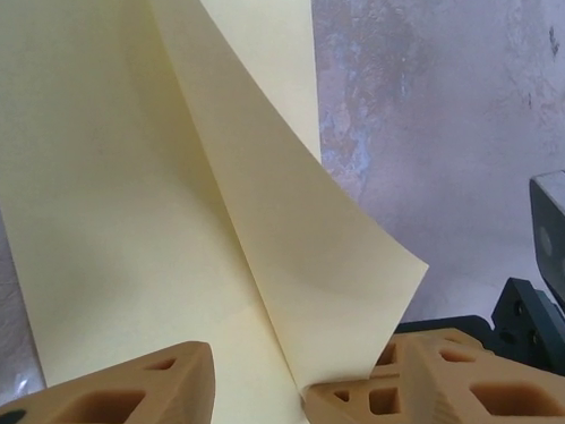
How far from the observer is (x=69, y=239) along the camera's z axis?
4.00 inches

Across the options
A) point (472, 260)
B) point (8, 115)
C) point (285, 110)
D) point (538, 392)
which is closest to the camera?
point (538, 392)

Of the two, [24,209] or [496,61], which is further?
[496,61]

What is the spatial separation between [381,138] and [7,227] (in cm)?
13.9

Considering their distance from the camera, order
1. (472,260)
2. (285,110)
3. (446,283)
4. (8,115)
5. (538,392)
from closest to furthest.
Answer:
(538,392) < (8,115) < (285,110) < (446,283) < (472,260)

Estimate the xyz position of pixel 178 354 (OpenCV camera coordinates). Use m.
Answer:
(-0.020, 0.027, 0.085)

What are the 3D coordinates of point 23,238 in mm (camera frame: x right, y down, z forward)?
(-55, 6, 95)

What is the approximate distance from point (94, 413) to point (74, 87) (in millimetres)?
67

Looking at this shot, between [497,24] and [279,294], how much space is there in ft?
0.756

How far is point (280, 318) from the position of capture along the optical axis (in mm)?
142

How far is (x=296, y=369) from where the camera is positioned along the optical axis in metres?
0.155

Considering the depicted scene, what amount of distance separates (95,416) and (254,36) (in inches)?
4.16

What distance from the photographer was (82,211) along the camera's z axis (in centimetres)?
10.3

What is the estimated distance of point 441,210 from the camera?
0.232 meters

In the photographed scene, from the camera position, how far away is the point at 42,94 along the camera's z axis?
9.4cm

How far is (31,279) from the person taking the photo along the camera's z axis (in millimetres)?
97

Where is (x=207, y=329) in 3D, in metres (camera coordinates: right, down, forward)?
(-0.022, 0.034, 0.132)

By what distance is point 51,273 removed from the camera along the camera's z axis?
10.0 cm

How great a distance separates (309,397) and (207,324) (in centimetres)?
5.3

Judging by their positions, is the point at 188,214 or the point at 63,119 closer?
the point at 63,119

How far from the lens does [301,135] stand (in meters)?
0.151

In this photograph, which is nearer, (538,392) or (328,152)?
(538,392)

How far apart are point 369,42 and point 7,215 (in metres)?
0.139
